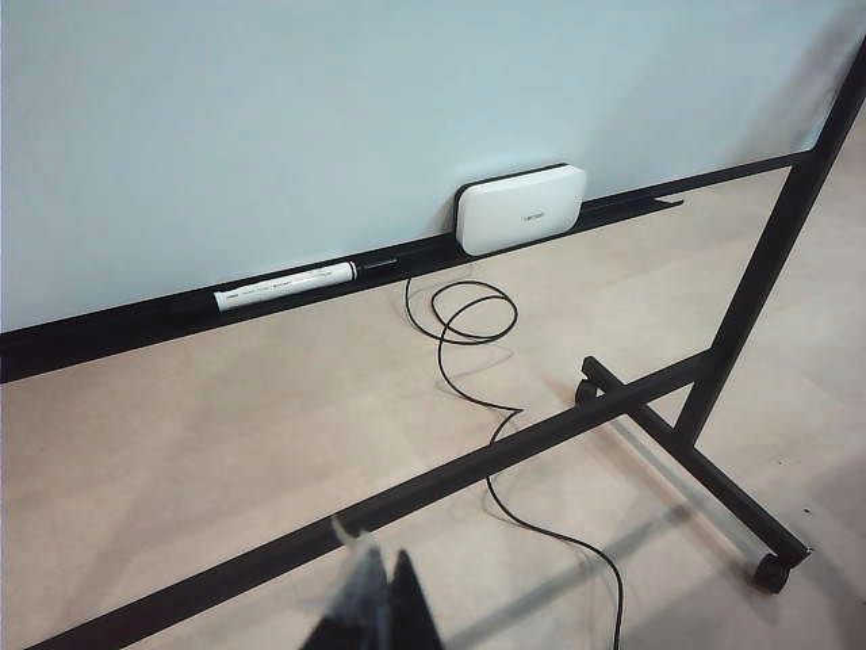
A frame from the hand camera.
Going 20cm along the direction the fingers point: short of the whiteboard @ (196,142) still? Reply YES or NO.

YES

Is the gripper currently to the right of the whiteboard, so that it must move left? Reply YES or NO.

YES

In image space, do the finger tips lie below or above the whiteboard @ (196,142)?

below

